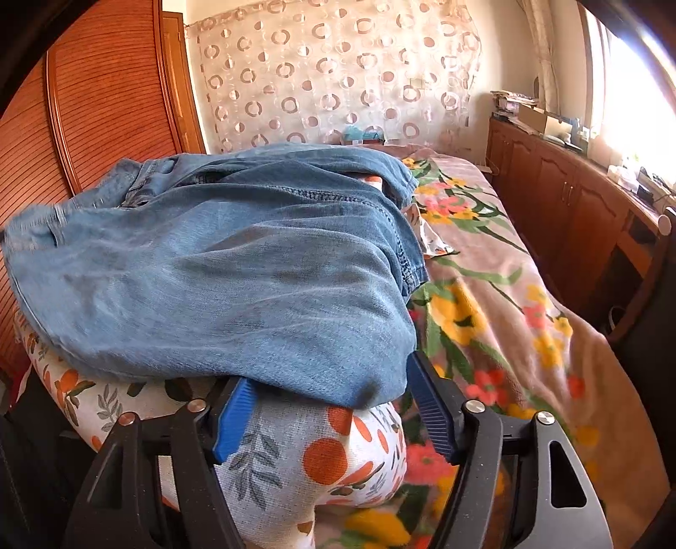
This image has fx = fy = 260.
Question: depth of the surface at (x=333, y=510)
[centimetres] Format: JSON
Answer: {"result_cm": 22.6}

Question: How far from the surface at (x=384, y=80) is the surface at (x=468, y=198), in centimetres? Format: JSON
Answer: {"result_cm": 142.4}

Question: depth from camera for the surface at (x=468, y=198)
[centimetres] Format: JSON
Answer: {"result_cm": 84.7}

